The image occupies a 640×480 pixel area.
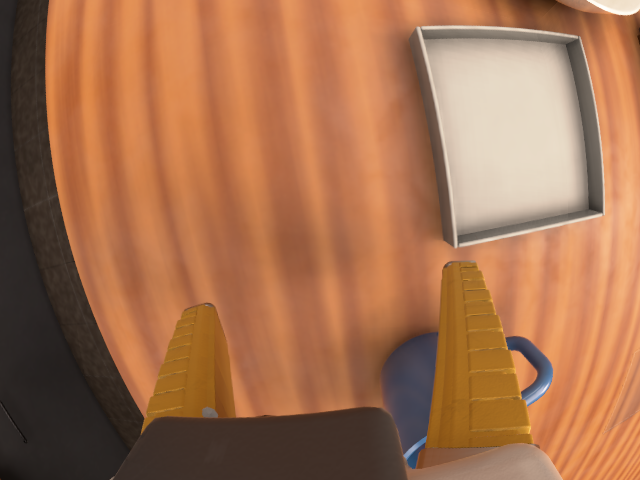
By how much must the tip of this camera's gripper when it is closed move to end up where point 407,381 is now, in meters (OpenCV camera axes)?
(0.050, 0.053, 0.016)

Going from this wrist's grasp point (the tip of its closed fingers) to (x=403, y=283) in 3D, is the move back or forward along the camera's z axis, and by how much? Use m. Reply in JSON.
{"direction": "forward", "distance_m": 0.049}

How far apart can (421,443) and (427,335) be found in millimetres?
93

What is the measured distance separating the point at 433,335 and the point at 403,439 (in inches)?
3.41

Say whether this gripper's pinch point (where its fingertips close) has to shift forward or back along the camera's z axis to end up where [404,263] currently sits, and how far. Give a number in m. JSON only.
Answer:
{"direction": "forward", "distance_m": 0.045}

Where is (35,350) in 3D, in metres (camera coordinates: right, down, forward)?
(-1.442, 0.560, 1.075)

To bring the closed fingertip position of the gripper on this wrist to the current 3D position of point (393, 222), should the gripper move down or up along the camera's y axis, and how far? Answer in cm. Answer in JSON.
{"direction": "up", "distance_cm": 4.8}

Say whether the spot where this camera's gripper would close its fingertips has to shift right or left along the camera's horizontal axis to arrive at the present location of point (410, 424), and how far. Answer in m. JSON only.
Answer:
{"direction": "right", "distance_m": 0.044}

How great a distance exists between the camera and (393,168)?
0.644ft

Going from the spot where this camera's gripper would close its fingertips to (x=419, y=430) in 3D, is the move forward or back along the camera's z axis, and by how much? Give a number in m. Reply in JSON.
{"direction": "back", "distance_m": 0.026}

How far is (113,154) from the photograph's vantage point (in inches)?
7.82

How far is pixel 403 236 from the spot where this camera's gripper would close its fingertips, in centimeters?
7.6

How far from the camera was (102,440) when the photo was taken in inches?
51.87

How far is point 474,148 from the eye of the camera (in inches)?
7.35

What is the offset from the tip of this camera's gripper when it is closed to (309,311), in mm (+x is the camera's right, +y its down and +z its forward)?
(-13, 14, 56)

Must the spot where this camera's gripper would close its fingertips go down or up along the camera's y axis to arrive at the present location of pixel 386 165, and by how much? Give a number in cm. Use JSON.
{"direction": "up", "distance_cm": 8.4}

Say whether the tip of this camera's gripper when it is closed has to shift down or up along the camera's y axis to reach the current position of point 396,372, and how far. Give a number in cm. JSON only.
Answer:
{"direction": "down", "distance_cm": 5.4}

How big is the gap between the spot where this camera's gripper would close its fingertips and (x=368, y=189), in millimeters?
81

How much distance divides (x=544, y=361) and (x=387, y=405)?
107 mm

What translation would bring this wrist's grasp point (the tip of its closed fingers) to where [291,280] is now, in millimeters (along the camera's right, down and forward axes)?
(-25, -8, 51)
